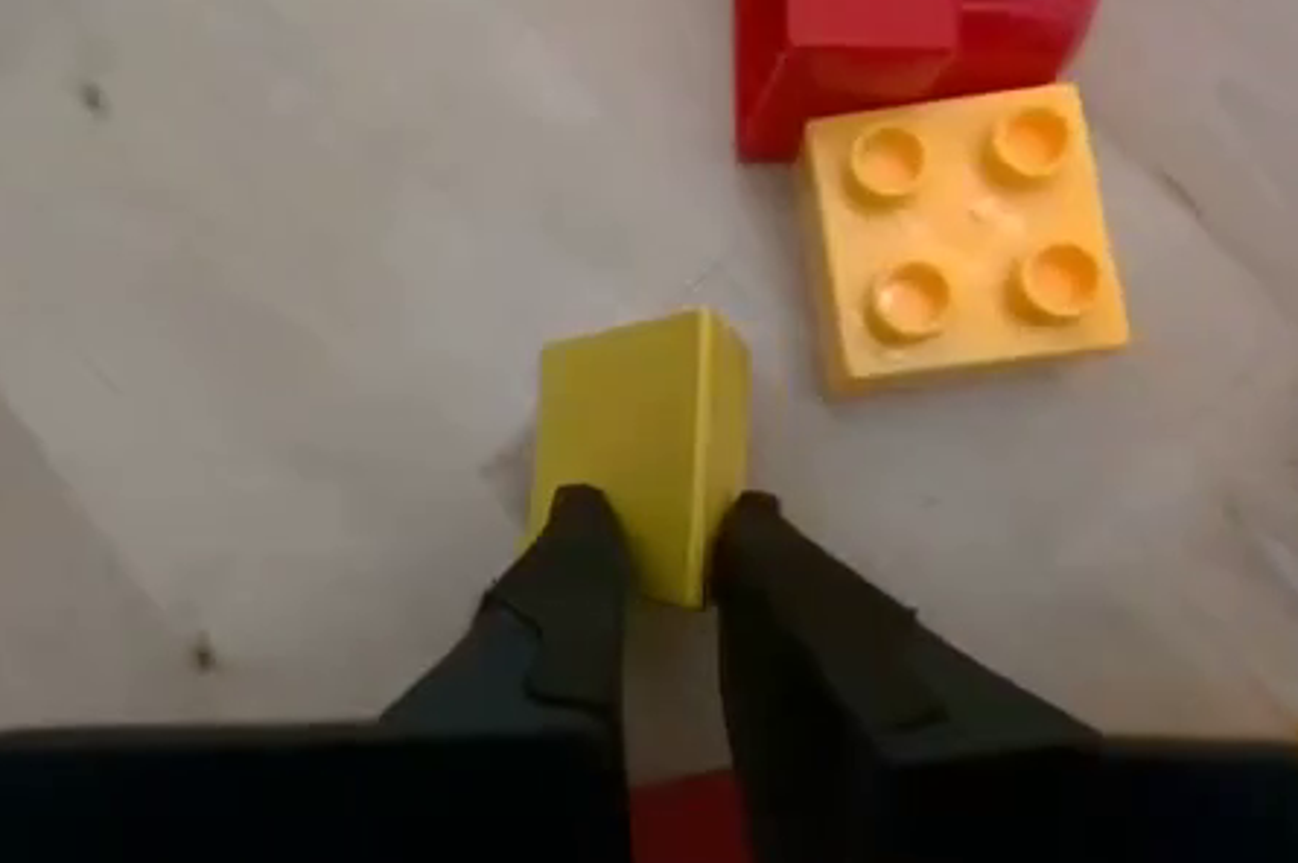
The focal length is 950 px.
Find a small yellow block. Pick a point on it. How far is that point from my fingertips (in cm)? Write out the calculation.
Where the fingertips would meet: pixel (681, 526), depth ~ 10.9 cm
Small yellow block: pixel (643, 395), depth ~ 9.6 cm
Forward = object depth - fingertip depth = 9.6 - 10.9 = -1.3 cm
Right of the fingertips ~ -0.5 cm
Down from the fingertips ~ -1.6 cm
Total distance = sqrt(forward**2 + right**2 + down**2) = sqrt((-1.3)**2 + (-0.5)**2 + (-1.6)**2) = 2.1 cm
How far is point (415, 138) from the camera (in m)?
0.106
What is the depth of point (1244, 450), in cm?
9.7
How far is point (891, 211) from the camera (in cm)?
9.3
